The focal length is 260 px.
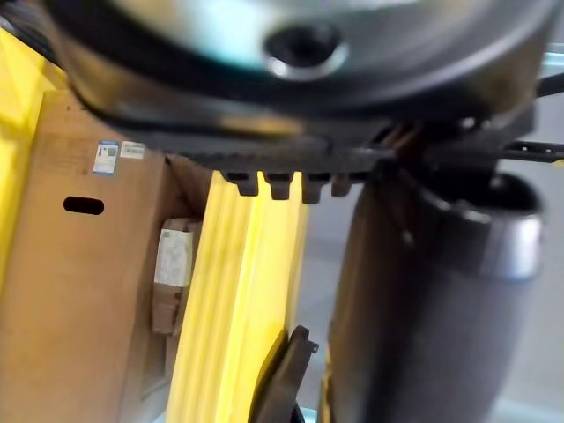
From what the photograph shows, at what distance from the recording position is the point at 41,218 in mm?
497

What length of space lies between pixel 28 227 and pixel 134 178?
0.258 metres

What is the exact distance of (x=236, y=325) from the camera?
232 millimetres

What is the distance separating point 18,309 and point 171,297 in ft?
1.102

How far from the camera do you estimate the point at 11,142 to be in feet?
1.572

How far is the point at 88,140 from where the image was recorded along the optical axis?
18.63 inches

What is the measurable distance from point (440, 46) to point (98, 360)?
628 mm

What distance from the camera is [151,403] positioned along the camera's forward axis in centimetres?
49.9

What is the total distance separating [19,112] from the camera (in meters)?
0.485

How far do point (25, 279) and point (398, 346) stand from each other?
713 millimetres

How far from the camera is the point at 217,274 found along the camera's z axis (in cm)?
23.3

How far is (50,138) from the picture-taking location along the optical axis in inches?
19.36

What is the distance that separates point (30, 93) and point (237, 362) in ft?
2.141

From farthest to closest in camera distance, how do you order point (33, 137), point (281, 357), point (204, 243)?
1. point (33, 137)
2. point (281, 357)
3. point (204, 243)

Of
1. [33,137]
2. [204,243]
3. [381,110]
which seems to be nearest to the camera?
[381,110]

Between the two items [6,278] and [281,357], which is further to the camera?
[6,278]

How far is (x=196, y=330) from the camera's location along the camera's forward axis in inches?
9.18

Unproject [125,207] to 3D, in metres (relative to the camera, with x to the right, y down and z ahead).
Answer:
(-0.293, -0.035, 0.457)

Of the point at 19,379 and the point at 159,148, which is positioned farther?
the point at 19,379

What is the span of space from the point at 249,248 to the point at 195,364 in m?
0.111

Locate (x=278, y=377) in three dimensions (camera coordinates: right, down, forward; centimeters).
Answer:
(-2.2, 21.0, 36.9)

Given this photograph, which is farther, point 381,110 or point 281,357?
point 281,357

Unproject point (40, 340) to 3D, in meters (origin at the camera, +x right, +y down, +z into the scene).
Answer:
(-0.488, 0.217, 0.498)
